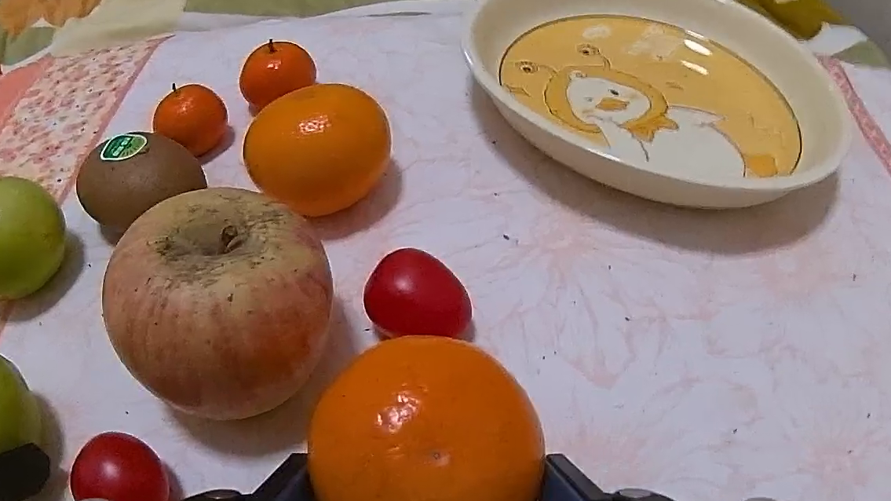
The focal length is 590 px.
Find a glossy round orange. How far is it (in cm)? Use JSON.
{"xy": [425, 454], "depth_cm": 11.7}
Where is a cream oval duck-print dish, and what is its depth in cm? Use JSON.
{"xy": [823, 159], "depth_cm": 20.3}
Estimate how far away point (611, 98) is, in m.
0.265
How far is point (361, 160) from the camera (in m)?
0.213
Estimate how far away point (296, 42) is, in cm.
32.1
